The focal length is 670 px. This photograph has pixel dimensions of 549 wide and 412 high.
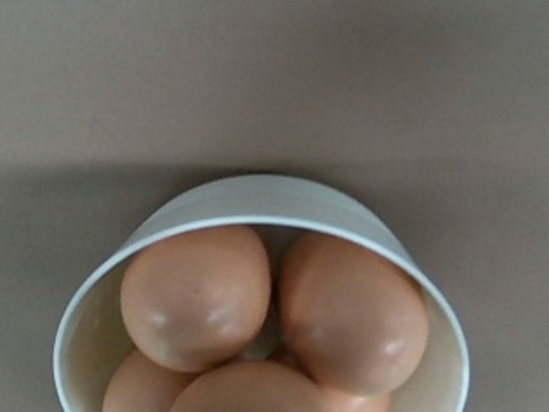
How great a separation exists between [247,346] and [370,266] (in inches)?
1.70

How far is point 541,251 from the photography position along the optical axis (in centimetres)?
22.0

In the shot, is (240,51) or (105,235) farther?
(105,235)

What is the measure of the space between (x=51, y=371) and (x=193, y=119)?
118mm

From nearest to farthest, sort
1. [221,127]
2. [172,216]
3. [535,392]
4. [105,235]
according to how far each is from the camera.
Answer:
[172,216]
[221,127]
[105,235]
[535,392]

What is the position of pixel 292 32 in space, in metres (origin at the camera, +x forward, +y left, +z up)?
(0.185, -0.005, 0.048)

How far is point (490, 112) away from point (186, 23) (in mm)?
91

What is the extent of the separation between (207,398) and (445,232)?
0.10 meters

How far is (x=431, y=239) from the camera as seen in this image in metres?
0.22

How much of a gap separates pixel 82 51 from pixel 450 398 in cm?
14.7

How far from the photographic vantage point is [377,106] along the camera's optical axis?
7.70 inches

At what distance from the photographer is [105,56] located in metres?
0.19

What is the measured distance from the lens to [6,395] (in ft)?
0.85

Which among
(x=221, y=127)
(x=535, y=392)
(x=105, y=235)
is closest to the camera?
(x=221, y=127)

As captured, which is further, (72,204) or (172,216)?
(72,204)

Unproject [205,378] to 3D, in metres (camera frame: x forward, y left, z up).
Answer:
(0.177, 0.018, -0.045)

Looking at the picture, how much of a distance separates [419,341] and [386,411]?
0.144ft

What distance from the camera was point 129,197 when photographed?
8.38 inches

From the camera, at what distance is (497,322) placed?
23.6 centimetres

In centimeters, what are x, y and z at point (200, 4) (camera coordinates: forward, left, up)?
(18.2, 2.0, 5.5)

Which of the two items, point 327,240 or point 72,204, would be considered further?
point 72,204

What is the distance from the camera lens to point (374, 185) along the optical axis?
209 mm

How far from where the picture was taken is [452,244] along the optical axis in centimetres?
21.9
